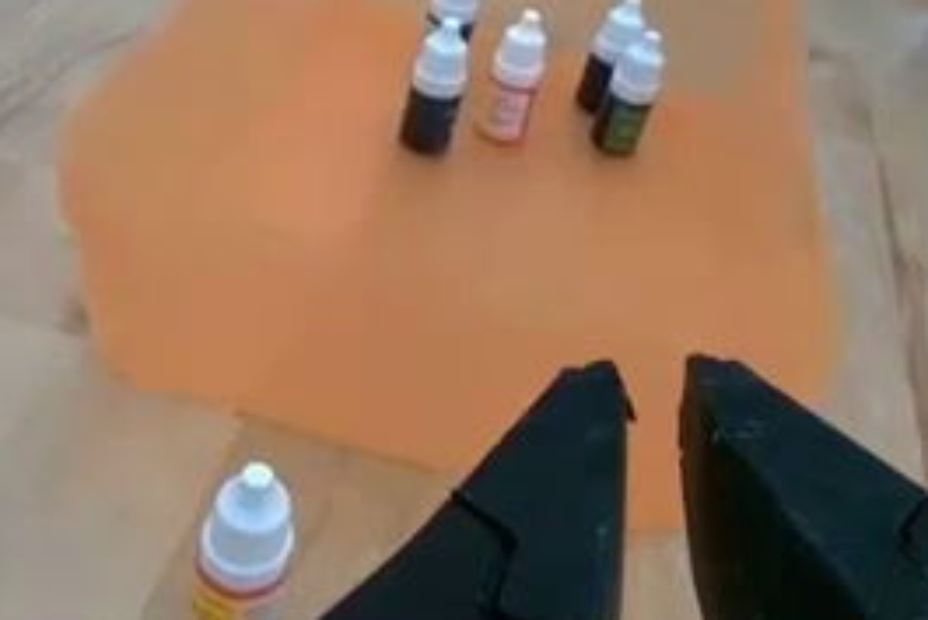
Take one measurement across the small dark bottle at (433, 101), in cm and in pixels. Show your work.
Real span ≈ 4.7 cm
Edge pixels: (422, 150), (453, 17)
Span in pixels = √((453 - 422)² + (150 - 17)²) = 137 px
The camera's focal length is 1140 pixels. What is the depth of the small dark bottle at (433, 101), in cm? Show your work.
Depth = focal length × real span / span in pixels = 1140 × 4.7 / 137 = 39.1 cm
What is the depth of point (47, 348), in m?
0.290
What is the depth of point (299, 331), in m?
0.278
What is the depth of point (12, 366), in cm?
28.3
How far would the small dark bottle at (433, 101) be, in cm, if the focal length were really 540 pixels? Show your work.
Depth = focal length × real span / span in pixels = 540 × 4.7 / 137 = 18.5 cm
